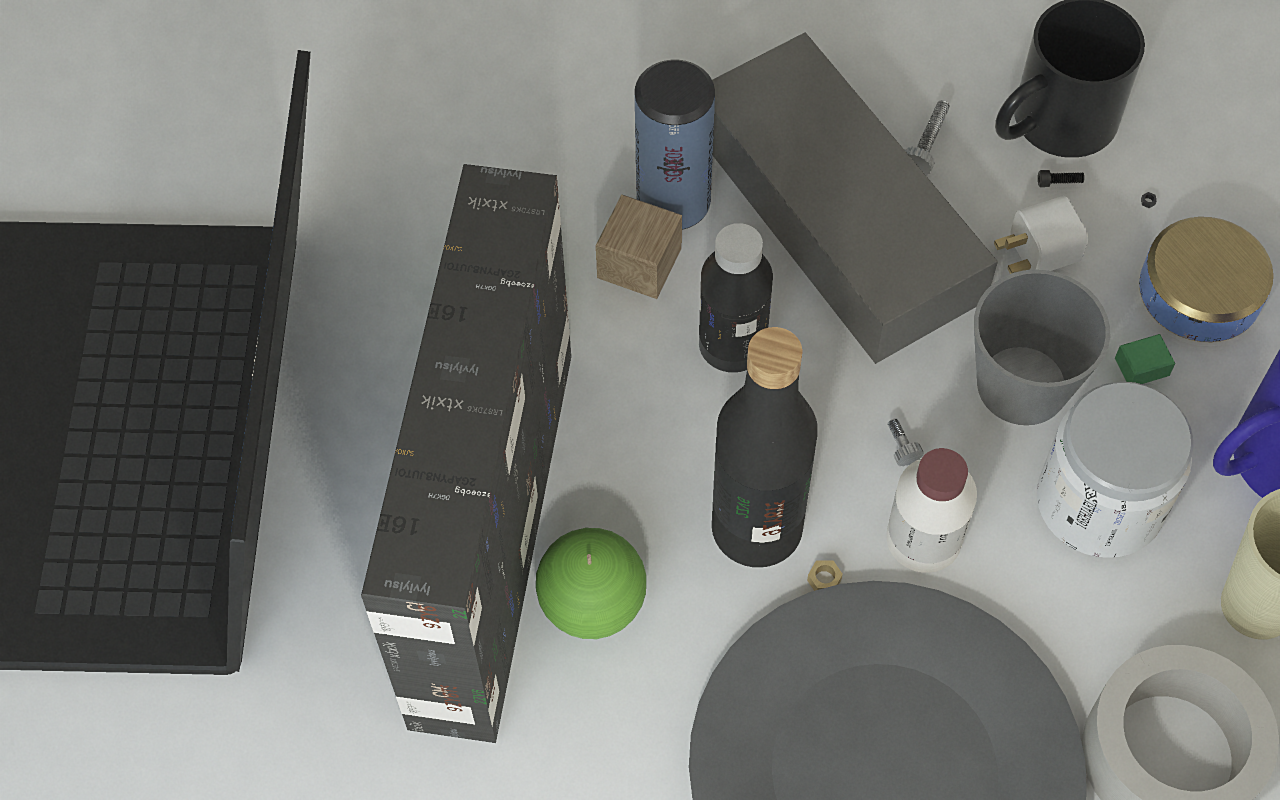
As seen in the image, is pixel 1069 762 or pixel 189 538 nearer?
pixel 1069 762

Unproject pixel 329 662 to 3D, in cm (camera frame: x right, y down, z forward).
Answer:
(-19.7, 16.6, 125.4)

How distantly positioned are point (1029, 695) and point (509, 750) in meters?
0.324

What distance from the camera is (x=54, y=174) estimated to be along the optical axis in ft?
4.703

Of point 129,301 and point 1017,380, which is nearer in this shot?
point 1017,380

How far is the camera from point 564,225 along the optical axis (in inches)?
55.45

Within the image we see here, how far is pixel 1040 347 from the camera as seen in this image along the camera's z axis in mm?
1348

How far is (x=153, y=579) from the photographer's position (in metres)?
1.268

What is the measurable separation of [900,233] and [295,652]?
1.599 feet

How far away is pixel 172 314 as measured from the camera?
1.363 m

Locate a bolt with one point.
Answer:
(929,138)

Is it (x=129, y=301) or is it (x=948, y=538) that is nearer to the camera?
(x=948, y=538)

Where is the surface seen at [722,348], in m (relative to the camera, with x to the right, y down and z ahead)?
(0.055, -0.034, 1.324)

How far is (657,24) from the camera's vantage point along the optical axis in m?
1.494

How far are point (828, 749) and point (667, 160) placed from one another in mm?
403

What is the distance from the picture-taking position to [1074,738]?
3.963ft

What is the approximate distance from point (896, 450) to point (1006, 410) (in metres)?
0.077

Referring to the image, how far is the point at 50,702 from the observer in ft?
4.077
